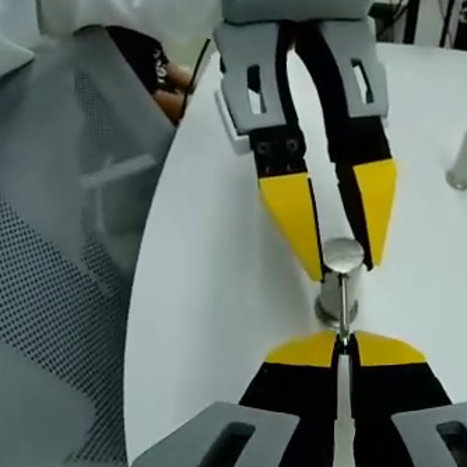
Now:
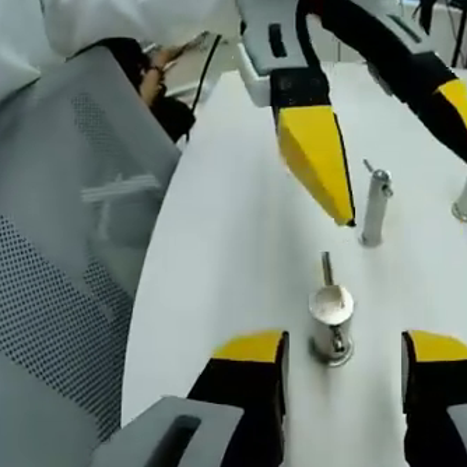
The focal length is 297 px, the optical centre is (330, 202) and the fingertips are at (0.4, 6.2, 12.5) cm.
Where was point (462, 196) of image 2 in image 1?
[455, 165]
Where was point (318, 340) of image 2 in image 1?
[323, 300]
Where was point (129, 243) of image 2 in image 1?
[126, 228]
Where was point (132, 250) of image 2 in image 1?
[128, 234]
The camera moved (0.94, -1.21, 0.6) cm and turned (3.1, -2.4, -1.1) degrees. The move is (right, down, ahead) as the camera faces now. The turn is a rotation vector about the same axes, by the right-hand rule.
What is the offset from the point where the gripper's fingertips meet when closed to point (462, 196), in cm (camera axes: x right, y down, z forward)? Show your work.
In image 1: (455, 165)
Lens distortion: too large to triangulate
Depth by eye ≈ 24.0 cm
Right of the camera ≈ 11.4 cm
Down from the camera ≈ -0.5 cm
Offset = (right, down, depth) − fingertips = (11.4, -0.5, 24.0) − (0.4, 6.2, 12.5) = (11.0, -6.7, 11.5) cm
Between the fingers? no
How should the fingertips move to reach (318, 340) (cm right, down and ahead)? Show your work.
In image 1: (323, 300)
Lens distortion: too large to triangulate
Depth by eye ≈ 14.4 cm
Right of the camera ≈ -0.6 cm
Down from the camera ≈ 7.3 cm
Offset = (right, down, depth) − fingertips = (-0.6, 7.3, 14.4) − (0.4, 6.2, 12.5) = (-1.0, 1.1, 1.9) cm
Between the fingers? no
